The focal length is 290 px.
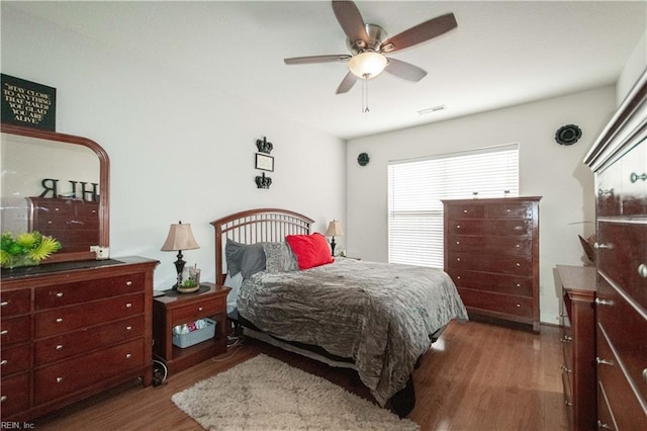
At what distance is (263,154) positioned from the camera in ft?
12.3

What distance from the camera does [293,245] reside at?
3338mm

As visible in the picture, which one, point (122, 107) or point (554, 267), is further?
point (554, 267)

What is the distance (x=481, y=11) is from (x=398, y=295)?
2088 millimetres

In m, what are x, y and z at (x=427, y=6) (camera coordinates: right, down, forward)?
(0.70, -1.40, 1.94)

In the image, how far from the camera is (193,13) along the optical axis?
2016 millimetres

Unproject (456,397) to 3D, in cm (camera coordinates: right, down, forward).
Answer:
(96, 131, 208)

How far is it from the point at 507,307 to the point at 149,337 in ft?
12.0

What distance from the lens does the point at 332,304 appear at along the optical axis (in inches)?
89.7

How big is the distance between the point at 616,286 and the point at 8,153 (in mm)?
3411

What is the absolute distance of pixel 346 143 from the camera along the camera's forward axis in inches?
210

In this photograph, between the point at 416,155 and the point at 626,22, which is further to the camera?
the point at 416,155

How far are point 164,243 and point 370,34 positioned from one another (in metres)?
2.52

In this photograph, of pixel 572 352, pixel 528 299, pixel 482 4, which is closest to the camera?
pixel 572 352

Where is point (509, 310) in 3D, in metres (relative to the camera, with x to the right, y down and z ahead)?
(2.14, 1.09, 3.34)

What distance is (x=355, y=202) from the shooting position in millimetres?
5238

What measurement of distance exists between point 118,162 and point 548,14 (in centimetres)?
349

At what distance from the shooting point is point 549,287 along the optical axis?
11.5 ft

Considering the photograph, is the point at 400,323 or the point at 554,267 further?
the point at 554,267

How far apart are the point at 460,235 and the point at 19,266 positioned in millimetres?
4084

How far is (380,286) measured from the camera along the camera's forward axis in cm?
238

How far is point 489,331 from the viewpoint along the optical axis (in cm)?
330

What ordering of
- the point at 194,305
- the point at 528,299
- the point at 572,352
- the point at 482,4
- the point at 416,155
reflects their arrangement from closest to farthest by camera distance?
the point at 572,352
the point at 482,4
the point at 194,305
the point at 528,299
the point at 416,155
